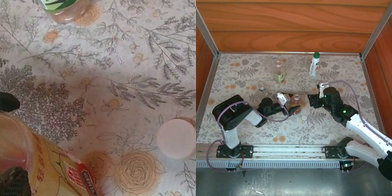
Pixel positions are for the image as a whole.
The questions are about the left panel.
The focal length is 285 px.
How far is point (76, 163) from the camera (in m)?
0.248
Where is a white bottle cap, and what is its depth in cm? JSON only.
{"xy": [178, 138], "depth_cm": 26.8}
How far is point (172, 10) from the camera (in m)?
0.357
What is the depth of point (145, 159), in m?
0.276
